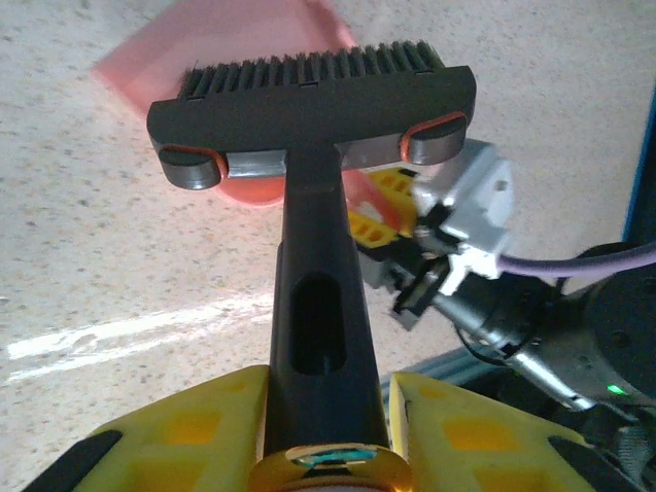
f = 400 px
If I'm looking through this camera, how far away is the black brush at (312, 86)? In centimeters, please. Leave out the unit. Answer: 16.1
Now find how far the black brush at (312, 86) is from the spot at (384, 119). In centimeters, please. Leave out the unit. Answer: 3.4
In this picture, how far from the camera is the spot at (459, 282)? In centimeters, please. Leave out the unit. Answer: 25.3
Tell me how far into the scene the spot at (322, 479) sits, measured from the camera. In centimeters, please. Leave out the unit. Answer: 6.7
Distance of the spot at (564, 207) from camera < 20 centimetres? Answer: No.
